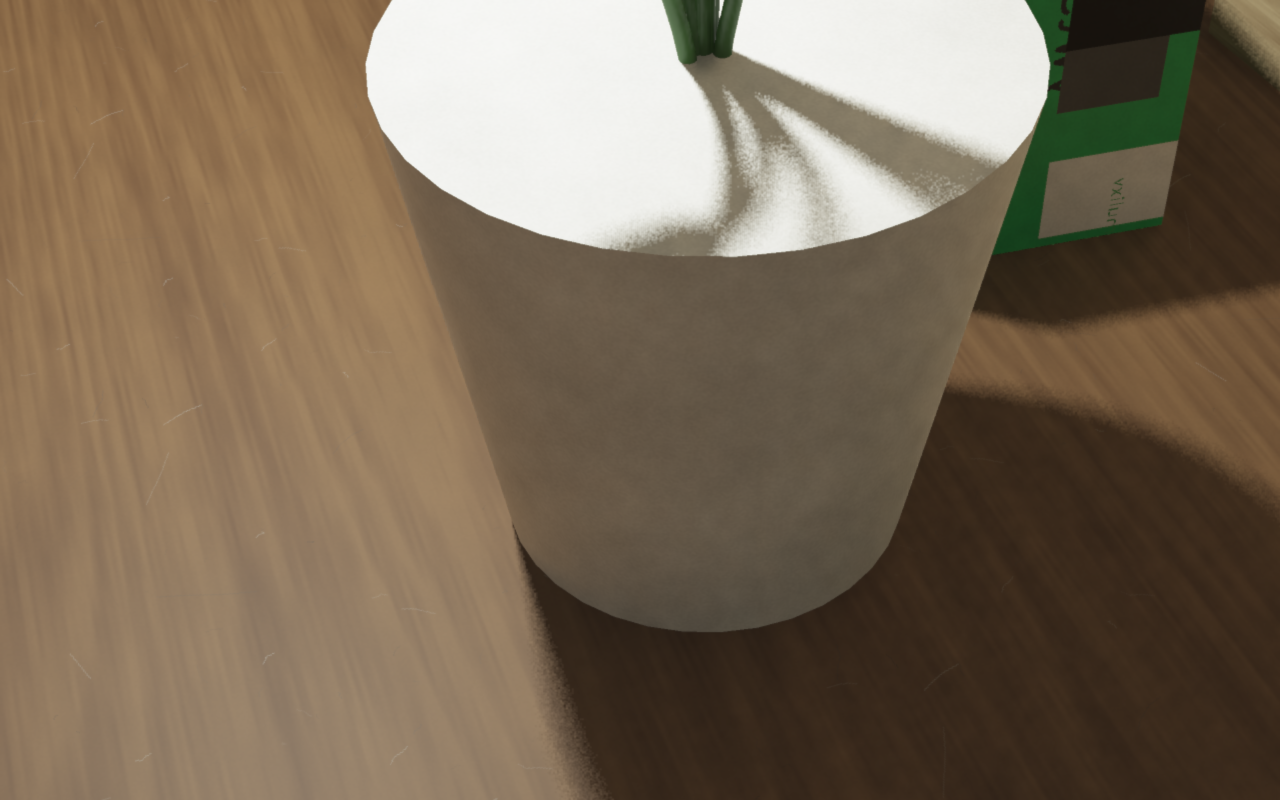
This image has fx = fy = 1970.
[request] Is the camera more than 1000 mm away from the spot at pixel (1137, 2)?
[A] No
[B] Yes
[reply] A
[request] Is the camera more than 300 mm away from the spot at pixel (919, 482)?
[A] No
[B] Yes
[reply] B
[request] Is the camera more than 1000 mm away from the spot at pixel (835, 770)?
[A] Yes
[B] No
[reply] B
[request] Is the camera more than 900 mm away from the spot at pixel (560, 56)?
[A] Yes
[B] No
[reply] B
[request] Is the camera more than 300 mm away from the spot at pixel (533, 440)?
[A] Yes
[B] No
[reply] A
[request] Is the camera more than 1000 mm away from the spot at pixel (885, 681)?
[A] Yes
[B] No
[reply] B
[request] Any idea how far the spot at pixel (1021, 70) is from the spot at pixel (533, 440)?
[A] 25 mm
[B] 44 mm
[C] 75 mm
[D] 129 mm
[reply] D
[request] what depth is the spot at pixel (1021, 70) at
[A] 405 mm
[B] 586 mm
[C] 280 mm
[reply] A
